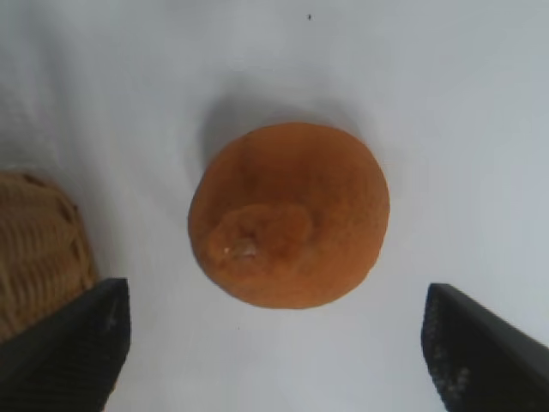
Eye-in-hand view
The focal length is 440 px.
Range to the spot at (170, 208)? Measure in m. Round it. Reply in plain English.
Somewhere near 0.24 meters.

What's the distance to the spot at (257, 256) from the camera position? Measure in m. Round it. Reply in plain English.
Roughly 0.16 meters.

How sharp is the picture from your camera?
The picture is rather soft and slightly blurry.

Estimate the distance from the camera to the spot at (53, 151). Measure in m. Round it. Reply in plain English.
It's roughly 0.25 meters from the lens.

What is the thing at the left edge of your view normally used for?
Holding or carrying things

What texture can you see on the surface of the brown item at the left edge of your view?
It has a woven, wicker-like texture.

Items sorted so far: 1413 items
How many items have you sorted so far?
I have sorted 1413 items so far.

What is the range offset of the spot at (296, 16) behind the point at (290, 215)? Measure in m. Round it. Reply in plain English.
Looks like 0.04 meters.

